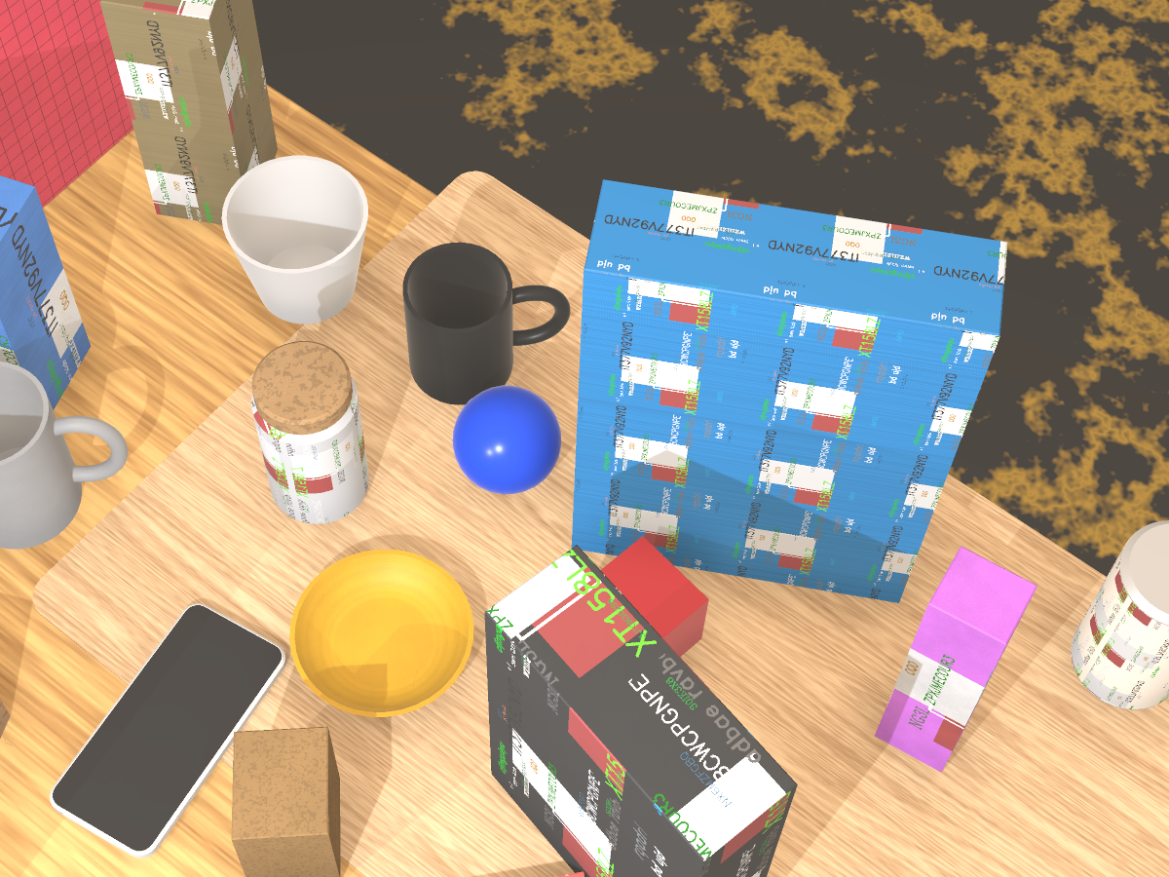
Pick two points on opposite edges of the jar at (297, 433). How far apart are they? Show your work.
Real span ~ 5.9 cm
Endpoints: (259, 439), (361, 425)
Span in pixels = sqrt((361 - 259)**2 + (439 - 425)**2) = 103 px
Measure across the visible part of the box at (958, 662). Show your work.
Real span ~ 4.3 cm
Endpoints: (914, 640), (989, 678)
Span in pixels = sqrt((989 - 914)**2 + (678 - 640)**2) = 84 px
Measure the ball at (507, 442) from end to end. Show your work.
Real span ~ 6.5 cm
Endpoints: (507, 386), (507, 493)
Span in pixels = 493 - 386 = 107 px
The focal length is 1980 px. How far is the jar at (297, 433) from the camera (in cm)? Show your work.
Distance from the camera = focal length * real span / span in pixels = 1980 * 5.9 / 103 = 113.4 cm
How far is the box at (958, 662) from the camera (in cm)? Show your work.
Distance from the camera = focal length * real span / span in pixels = 1980 * 4.3 / 84 = 101.4 cm
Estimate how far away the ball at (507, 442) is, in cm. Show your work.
Distance from the camera = focal length * real span / span in pixels = 1980 * 6.5 / 107 = 120.3 cm
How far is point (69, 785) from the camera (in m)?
1.123
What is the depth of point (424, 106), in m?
2.186
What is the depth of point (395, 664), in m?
1.170
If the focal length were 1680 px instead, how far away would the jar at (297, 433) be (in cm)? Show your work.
Distance from the camera = focal length * real span / span in pixels = 1680 * 5.9 / 103 = 96.2 cm
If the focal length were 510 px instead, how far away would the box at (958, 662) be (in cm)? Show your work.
Distance from the camera = focal length * real span / span in pixels = 510 * 4.3 / 84 = 26.1 cm
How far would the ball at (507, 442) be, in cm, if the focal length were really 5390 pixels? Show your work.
Distance from the camera = focal length * real span / span in pixels = 5390 * 6.5 / 107 = 327.4 cm
